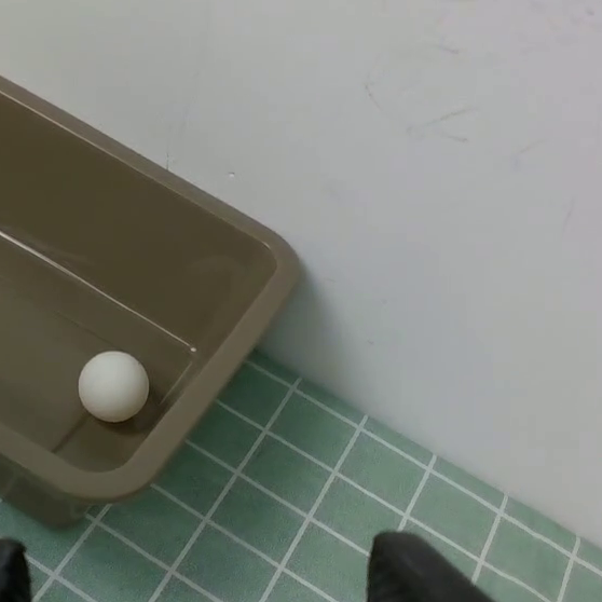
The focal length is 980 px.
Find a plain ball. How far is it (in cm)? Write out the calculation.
Location: (111, 383)
Edge pixels: (114, 351), (114, 422)
Apparent span = 422 - 351 = 71 px
True span ≈ 4.0 cm
Distance = focal length * true span / apparent span = 980 * 4.0 / 71 = 55.2 cm
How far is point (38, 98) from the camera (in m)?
0.601
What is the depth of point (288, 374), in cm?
63.6
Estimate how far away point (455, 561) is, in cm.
57.0
